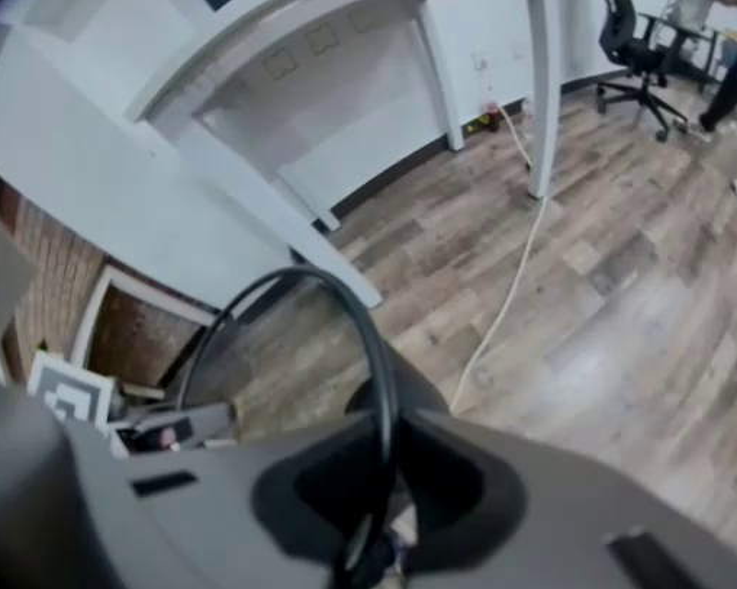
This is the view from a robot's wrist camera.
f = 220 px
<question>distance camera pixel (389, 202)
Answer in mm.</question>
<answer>around 952 mm</answer>
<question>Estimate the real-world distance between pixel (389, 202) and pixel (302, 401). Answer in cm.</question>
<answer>around 90.0 cm</answer>
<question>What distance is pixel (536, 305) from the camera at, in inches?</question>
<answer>around 19.8 in</answer>
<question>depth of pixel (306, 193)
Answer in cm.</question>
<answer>around 87.3 cm</answer>
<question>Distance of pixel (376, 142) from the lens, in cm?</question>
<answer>around 84.0 cm</answer>
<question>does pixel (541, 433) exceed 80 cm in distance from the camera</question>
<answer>no</answer>
